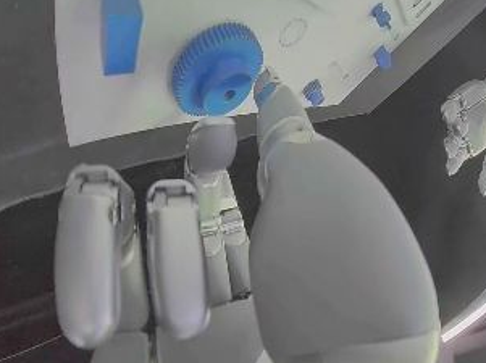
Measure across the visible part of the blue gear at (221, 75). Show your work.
Physical size: about 4.5 cm
Edges: (189, 43), (245, 99)
Size in the image = sqrt((245 - 189)^2 + (99 - 43)^2) = 79 px
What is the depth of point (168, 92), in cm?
12.7
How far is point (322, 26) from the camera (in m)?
0.159
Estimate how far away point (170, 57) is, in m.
0.105
